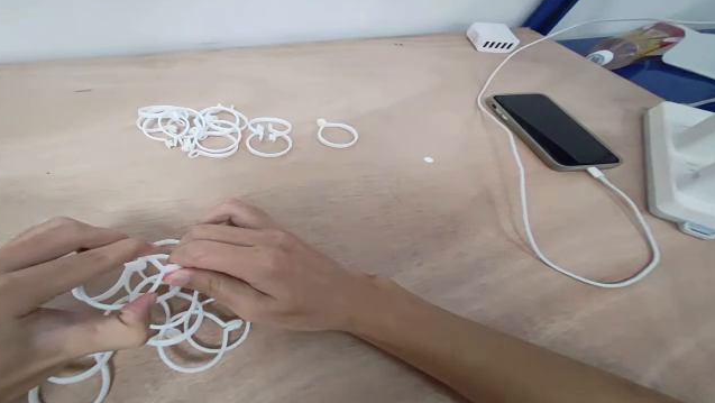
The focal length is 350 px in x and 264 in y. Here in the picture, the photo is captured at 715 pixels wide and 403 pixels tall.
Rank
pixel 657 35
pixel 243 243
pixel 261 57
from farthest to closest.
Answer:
pixel 657 35 > pixel 261 57 > pixel 243 243

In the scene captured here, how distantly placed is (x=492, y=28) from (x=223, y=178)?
1.756 feet

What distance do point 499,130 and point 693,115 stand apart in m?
0.191

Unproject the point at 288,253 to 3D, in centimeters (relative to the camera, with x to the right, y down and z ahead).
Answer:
(-4.2, 4.0, 20.5)

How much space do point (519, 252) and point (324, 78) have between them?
0.323 meters

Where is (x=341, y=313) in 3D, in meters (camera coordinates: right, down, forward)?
(-0.013, 0.086, 0.219)

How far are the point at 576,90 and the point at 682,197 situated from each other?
24.1 cm

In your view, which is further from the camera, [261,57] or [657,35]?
[657,35]

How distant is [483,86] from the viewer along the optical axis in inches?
19.61

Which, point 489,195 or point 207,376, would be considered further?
point 489,195

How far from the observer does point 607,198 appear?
1.335ft

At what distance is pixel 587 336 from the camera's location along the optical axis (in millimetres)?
306

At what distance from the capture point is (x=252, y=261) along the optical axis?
0.619 ft

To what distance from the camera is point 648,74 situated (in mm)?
761

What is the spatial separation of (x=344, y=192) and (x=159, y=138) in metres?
0.197

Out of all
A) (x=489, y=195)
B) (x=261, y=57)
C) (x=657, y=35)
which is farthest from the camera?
(x=657, y=35)

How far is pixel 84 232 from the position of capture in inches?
6.26

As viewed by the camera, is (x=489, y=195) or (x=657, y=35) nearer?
(x=489, y=195)

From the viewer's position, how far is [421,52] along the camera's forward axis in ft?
1.721

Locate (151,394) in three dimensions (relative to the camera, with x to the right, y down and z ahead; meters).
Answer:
(-0.123, 0.153, 0.198)

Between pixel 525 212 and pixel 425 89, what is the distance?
237 mm

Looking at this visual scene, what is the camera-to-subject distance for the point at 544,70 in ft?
1.824

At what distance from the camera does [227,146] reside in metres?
0.325
